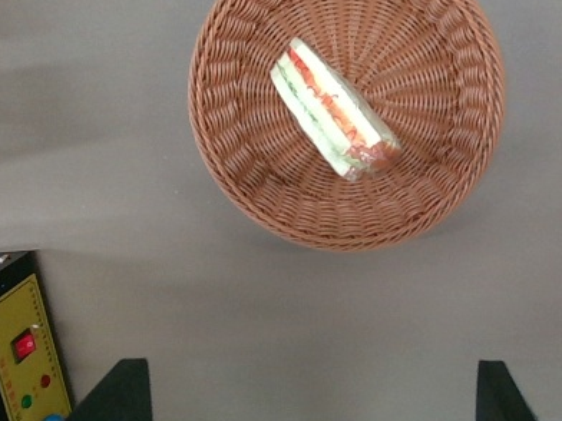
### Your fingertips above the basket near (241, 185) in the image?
no

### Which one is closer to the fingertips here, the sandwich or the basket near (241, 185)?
the sandwich

